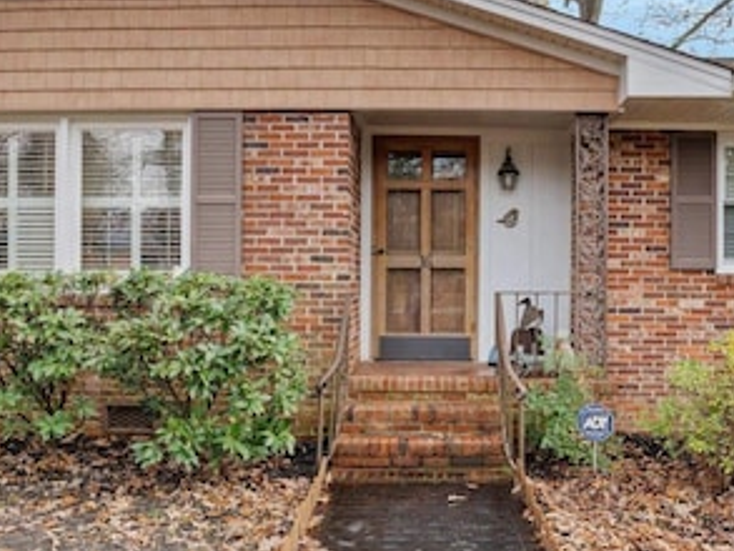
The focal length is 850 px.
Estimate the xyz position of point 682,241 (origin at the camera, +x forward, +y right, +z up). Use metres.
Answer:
(7.60, 2.89, 0.31)

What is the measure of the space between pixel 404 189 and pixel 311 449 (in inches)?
109

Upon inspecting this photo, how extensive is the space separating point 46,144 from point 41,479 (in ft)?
9.69

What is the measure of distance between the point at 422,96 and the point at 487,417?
8.92ft

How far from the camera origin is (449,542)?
499 centimetres

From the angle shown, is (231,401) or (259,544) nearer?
(259,544)

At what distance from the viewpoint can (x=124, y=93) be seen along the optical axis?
7.38m

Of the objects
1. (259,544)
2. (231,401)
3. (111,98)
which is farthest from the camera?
(111,98)

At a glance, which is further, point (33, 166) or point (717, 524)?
point (33, 166)

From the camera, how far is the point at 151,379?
6.26 metres

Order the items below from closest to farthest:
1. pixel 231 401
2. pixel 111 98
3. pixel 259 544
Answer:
1. pixel 259 544
2. pixel 231 401
3. pixel 111 98

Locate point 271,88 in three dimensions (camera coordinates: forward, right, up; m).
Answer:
(7.31, -0.79, 1.58)

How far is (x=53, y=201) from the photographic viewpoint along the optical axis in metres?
7.63

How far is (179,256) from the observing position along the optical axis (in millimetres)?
7522

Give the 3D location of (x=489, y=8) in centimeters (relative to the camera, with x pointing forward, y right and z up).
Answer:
(688, 101, 216)

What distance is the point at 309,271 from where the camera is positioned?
7.30m

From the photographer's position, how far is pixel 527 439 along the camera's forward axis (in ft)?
21.4

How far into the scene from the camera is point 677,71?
6.77 meters

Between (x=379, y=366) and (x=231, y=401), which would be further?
(x=379, y=366)

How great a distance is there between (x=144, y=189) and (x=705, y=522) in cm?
525

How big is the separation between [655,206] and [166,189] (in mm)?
4393

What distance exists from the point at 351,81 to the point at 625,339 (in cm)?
334

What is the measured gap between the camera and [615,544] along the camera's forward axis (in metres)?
4.82
